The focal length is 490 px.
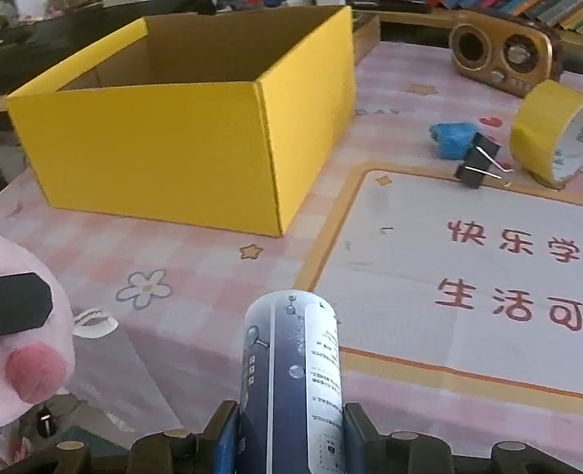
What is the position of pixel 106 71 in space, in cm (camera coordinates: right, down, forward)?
(-18.7, -17.4, 45.8)

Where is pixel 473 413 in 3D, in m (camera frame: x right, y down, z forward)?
(0.094, 0.088, 0.227)

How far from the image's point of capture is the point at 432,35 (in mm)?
696

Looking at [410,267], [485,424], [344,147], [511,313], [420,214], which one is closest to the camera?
[485,424]

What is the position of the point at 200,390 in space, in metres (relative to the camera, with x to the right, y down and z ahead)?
(-0.060, 0.098, 0.302)

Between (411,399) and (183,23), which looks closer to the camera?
(411,399)

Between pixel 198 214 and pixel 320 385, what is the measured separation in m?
0.253

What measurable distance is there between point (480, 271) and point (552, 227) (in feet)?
0.279

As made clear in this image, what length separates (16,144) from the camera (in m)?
1.312

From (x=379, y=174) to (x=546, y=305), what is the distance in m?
0.179

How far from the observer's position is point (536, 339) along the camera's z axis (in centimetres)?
25.7

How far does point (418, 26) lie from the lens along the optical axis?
27.46 inches

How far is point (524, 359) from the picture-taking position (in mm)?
248

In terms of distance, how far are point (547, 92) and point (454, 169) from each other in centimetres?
10.6

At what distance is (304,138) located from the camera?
1.170ft

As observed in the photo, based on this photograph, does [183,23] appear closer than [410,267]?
No

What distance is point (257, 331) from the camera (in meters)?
0.139

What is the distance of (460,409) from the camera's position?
0.230 metres

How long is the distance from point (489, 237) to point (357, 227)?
0.095 metres

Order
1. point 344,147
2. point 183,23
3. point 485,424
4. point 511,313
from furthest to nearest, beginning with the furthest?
point 183,23 → point 344,147 → point 511,313 → point 485,424

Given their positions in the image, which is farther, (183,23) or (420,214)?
(183,23)

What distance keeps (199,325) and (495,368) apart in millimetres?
176

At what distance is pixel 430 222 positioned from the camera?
34.7cm
